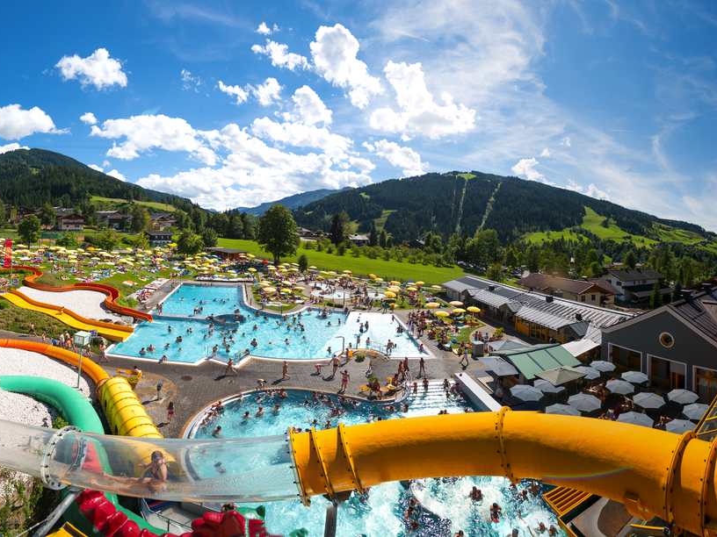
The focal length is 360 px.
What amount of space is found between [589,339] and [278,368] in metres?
19.9

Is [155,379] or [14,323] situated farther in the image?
[14,323]

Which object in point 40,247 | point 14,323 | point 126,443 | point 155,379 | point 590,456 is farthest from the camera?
point 40,247

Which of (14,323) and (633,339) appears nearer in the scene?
(633,339)

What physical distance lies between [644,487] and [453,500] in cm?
1011

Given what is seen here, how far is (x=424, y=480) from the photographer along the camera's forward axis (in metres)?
12.8

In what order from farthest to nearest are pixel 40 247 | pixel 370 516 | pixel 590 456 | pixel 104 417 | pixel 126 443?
pixel 40 247 > pixel 104 417 > pixel 370 516 > pixel 126 443 > pixel 590 456

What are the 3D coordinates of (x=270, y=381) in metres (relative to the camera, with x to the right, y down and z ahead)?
(-4.76, 6.11, 19.29)

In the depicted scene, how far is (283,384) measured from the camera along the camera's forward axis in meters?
19.0

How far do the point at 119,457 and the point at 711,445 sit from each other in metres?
6.51

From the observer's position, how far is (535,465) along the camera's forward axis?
160 inches

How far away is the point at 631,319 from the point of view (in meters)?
19.5

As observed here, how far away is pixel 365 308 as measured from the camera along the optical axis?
39208 millimetres

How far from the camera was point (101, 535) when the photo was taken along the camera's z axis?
7347mm

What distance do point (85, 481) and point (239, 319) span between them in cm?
2945

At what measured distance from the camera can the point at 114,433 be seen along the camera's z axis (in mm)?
12522

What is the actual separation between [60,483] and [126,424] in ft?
28.8

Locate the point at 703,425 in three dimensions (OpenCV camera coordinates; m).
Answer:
(6.98, 3.18, 7.07)

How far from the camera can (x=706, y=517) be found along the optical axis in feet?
10.6

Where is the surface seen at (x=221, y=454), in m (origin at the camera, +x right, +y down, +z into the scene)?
(-1.64, 2.25, 4.31)

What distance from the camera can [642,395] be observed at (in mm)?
15747

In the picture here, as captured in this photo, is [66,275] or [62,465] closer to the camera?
[62,465]

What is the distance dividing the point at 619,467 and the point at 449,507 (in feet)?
32.6
